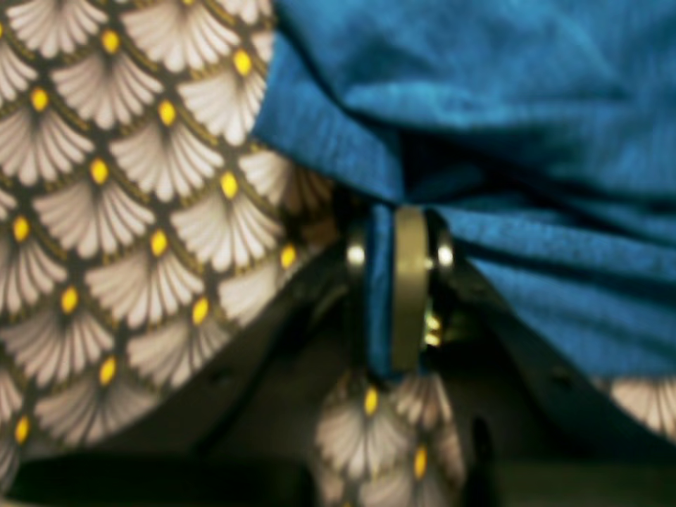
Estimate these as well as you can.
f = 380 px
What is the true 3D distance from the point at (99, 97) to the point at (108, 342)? Around 0.069 m
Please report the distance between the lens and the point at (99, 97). Around 0.118 m
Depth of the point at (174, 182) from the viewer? Around 0.115 m
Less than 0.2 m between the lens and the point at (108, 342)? Yes
